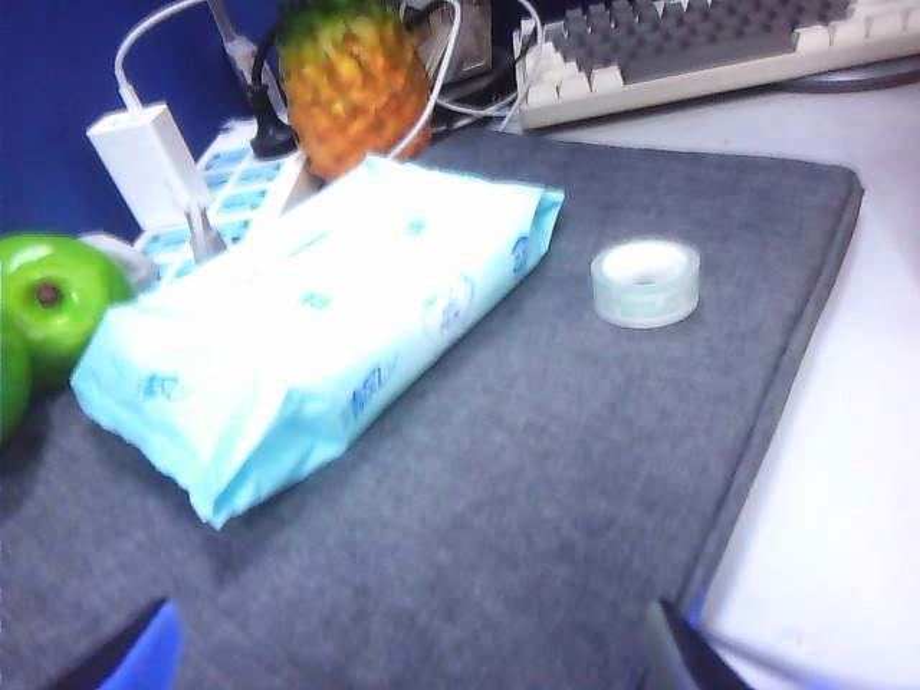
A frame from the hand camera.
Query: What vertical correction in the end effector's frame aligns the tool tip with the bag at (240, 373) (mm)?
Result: You'd move 44 mm down.
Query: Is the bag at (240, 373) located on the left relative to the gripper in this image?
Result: yep
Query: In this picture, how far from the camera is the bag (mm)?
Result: 238 mm or so.
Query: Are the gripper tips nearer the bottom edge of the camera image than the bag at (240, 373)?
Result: Yep.
